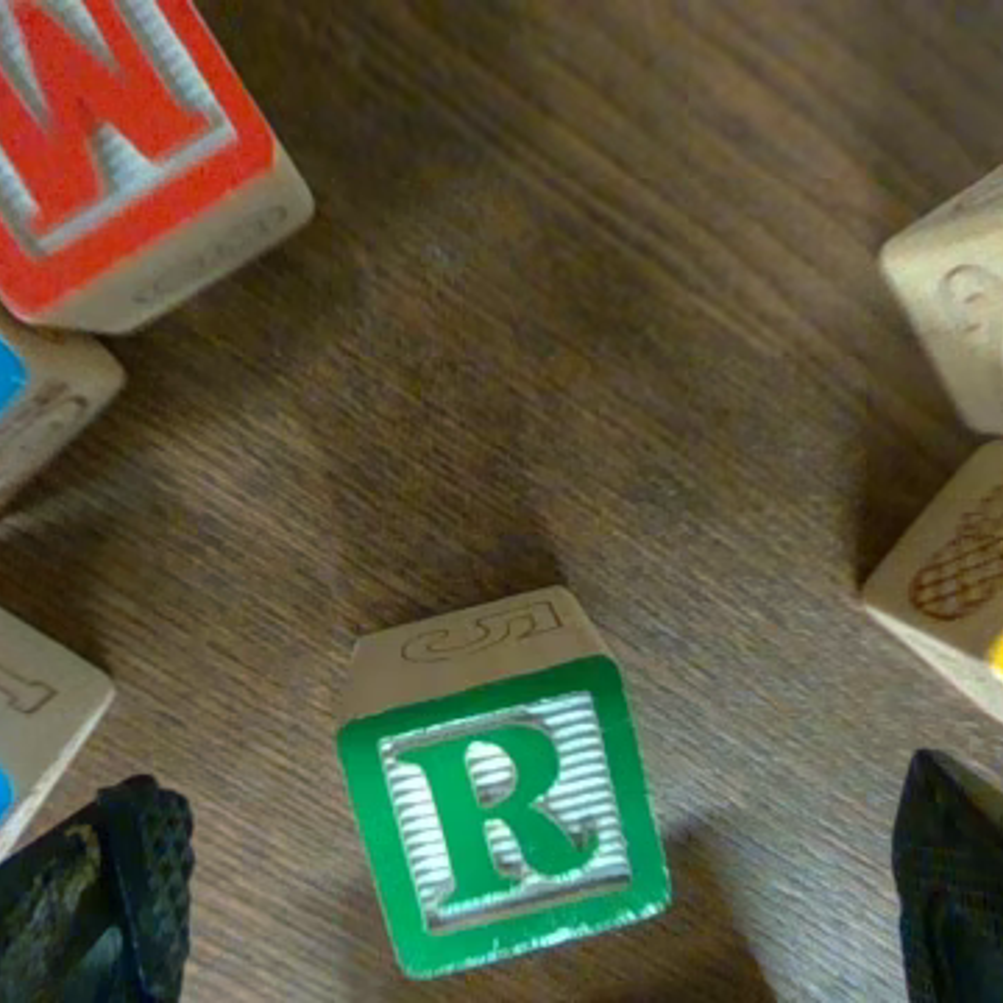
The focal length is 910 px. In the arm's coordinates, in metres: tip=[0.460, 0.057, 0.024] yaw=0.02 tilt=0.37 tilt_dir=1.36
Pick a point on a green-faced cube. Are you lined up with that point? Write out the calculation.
Green-faced cube: pixel (488, 742)
Where the gripper would land: (501, 823)
Error right in the picture: about -0.001 m
Error up in the picture: about 0.010 m
Picture right, in the arm's axes = (cos(yaw), sin(yaw)) = (cos(0.02), sin(0.02)) = (1.000, 0.020)
Picture up, in the arm's axes = (-sin(yaw), cos(yaw)) = (-0.020, 1.000)
Move = error right * picture right + error up * picture up = -0.001 * (1.000, 0.020) + 0.010 * (-0.020, 1.000) = (-0.001, 0.010) m
New position = tip + move = (0.460, 0.057) + (-0.001, 0.010) = (0.459, 0.067) m
Distance to move = sqrt((-0.001)^2 + 0.010^2) = 0.010 m
Lined up (within 0.02 m)? 0.010 < 0.02, so yes
